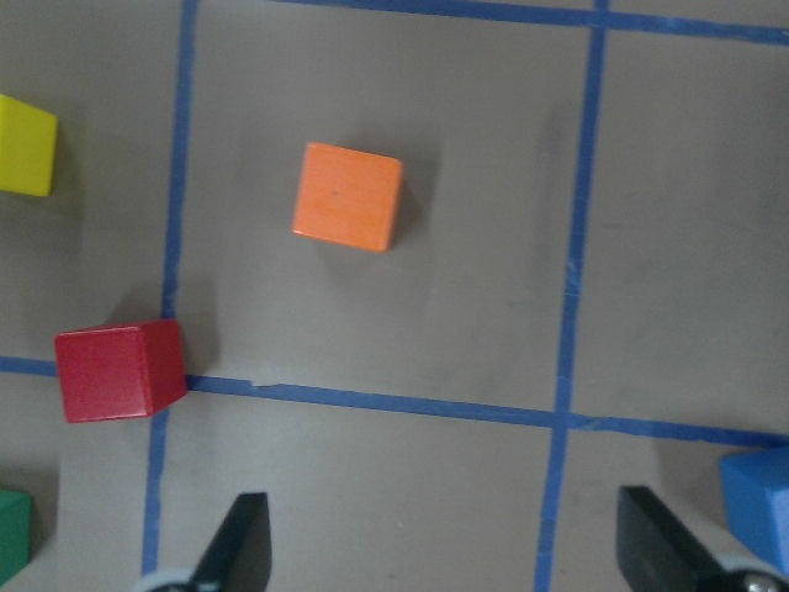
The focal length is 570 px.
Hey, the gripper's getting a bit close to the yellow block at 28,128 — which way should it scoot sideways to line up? left
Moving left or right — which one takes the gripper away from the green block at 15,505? right
